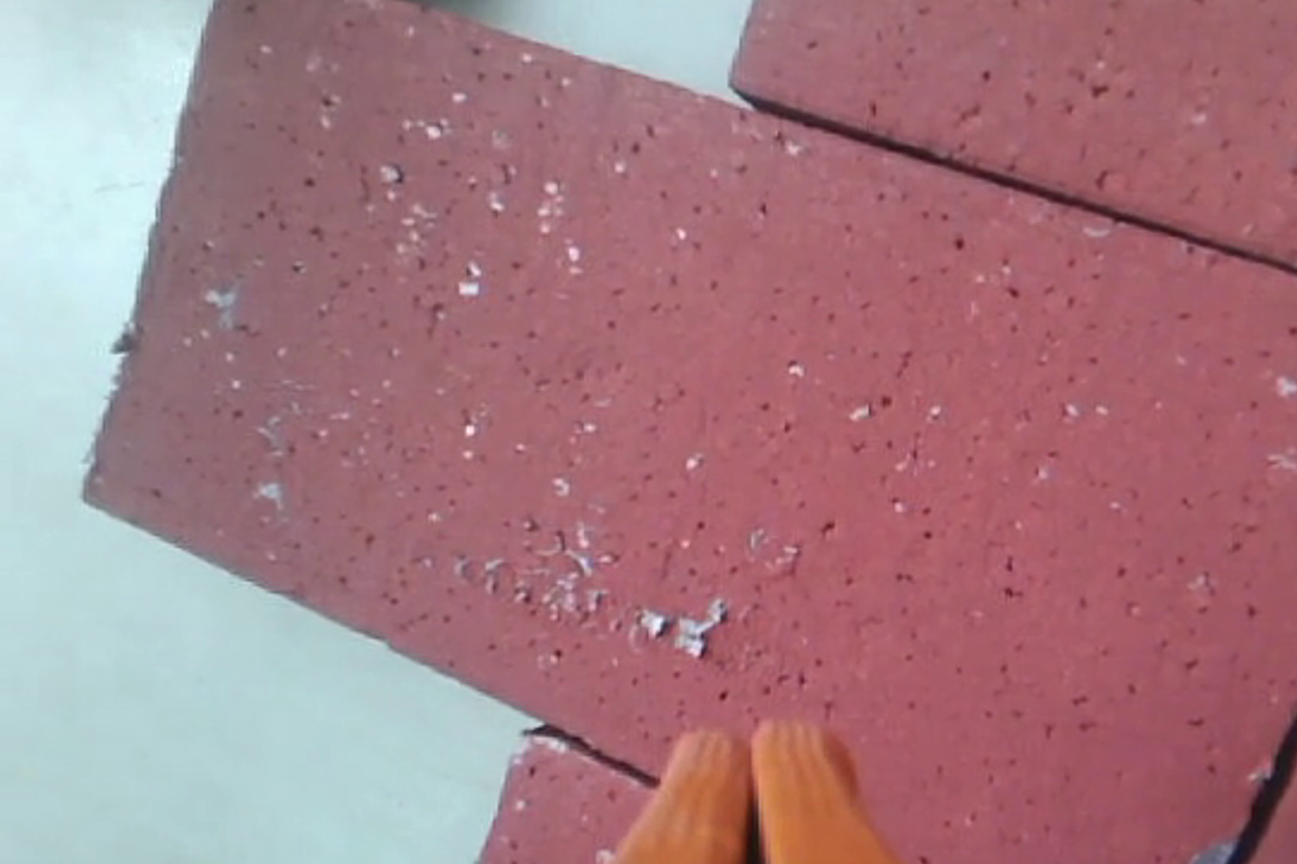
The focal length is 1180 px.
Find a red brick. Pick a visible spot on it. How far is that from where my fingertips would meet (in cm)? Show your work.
Where the fingertips would meet: at (758, 816), depth ~ 12.0 cm
Red brick: at (539, 348), depth ~ 22.2 cm
Forward = object depth - fingertip depth = 22.2 - 12.0 = 10.2 cm
Right of the fingertips ~ -4.2 cm
Down from the fingertips ~ -6.1 cm
Straight-line distance = sqrt(forward**2 + right**2 + down**2) = sqrt(10.2**2 + (-4.2)**2 + (-6.1)**2) = 12.6 cm
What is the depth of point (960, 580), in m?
0.20
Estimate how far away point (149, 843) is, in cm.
32.0
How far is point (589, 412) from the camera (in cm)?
21.9
